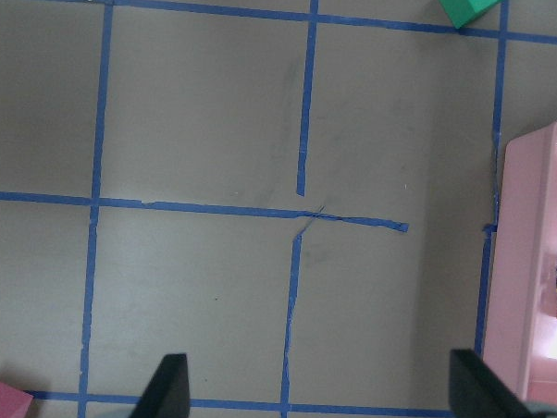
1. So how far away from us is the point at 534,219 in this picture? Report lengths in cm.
44.9
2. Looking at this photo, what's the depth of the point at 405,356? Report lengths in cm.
52.6
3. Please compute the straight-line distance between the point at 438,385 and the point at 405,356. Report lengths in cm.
5.5
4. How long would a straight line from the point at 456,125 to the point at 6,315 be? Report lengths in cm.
58.7
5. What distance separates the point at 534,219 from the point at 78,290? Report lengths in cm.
51.9
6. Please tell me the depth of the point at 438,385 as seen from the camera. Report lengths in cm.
52.8
